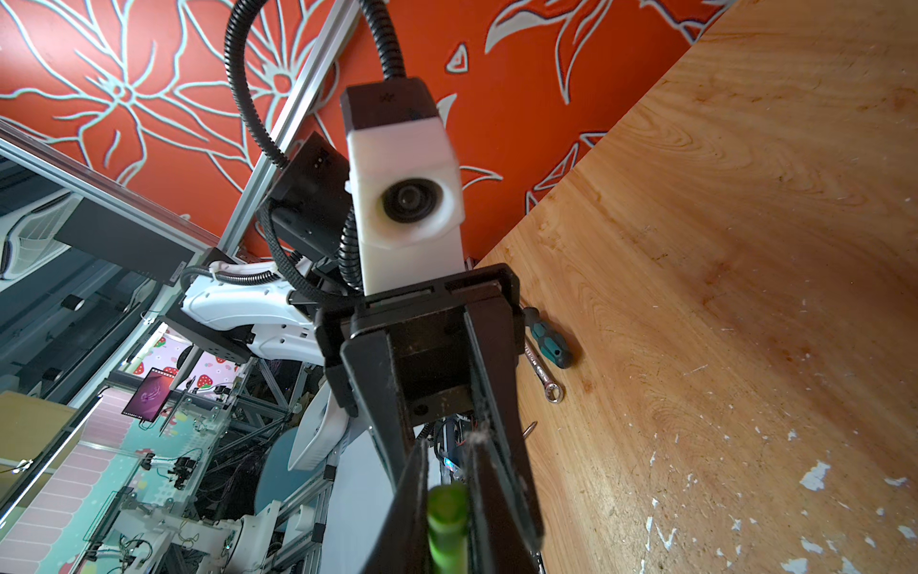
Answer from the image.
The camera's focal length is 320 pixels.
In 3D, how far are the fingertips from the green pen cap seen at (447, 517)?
It measures 2.0 cm.

